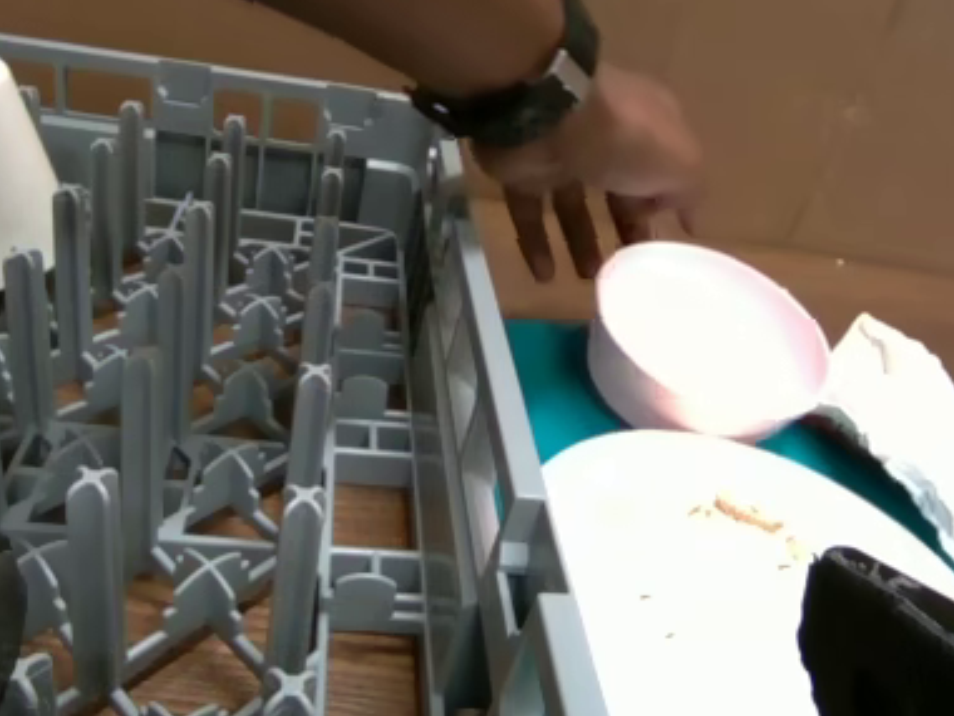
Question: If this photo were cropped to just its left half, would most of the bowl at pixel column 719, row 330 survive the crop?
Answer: no

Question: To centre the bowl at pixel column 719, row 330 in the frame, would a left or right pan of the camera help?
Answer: right

